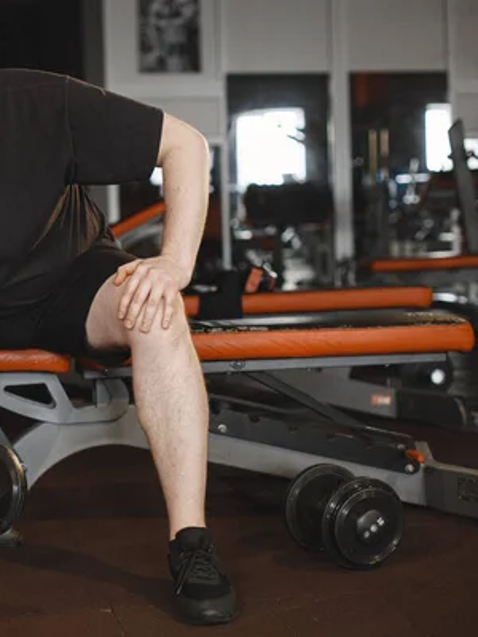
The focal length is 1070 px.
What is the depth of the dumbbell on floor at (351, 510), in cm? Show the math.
Edges: (285, 516), (403, 516)
Real span ≈ 19.3 cm
Span in the image = 403 - 285 = 118 px
Depth = focal length × real span / span in the image = 1070 × 19.3 / 118 = 175.0 cm
